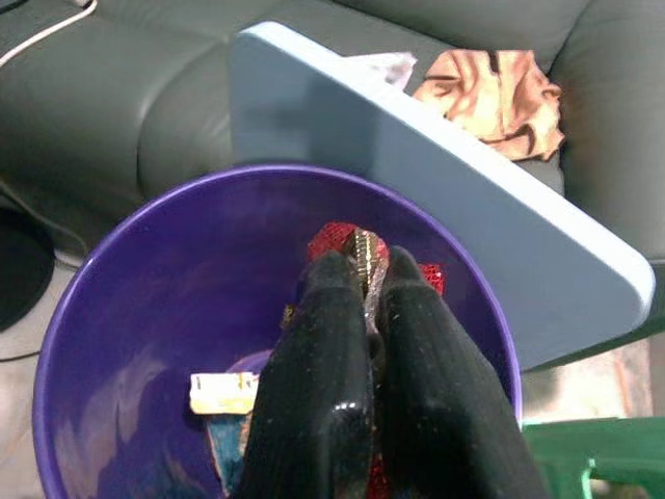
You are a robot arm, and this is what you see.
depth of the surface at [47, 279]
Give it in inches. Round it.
Approximately 32 in.
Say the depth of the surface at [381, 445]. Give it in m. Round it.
0.07 m from the camera.
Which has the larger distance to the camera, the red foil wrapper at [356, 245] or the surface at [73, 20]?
My answer is the surface at [73, 20].
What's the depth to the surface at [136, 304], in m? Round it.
0.30 m, roughly.
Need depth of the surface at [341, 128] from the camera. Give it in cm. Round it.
It's about 32 cm away.
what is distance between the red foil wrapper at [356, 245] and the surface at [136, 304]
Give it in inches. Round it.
roughly 10 in
